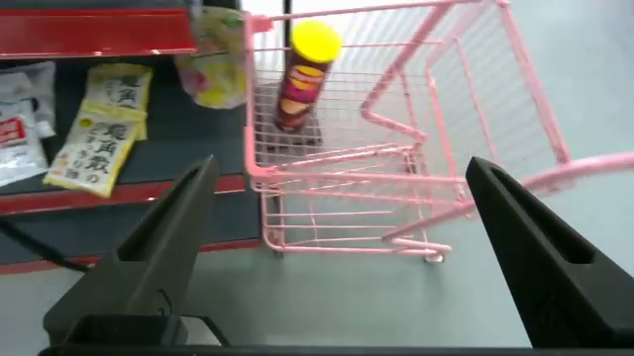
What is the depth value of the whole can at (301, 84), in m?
around 0.468 m
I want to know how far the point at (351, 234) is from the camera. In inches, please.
around 44.6 in
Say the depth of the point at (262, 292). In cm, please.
around 107.2 cm
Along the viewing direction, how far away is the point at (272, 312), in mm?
around 1058 mm
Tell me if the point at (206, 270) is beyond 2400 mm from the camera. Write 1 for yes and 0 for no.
0
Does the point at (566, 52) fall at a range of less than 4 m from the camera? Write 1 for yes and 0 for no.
1
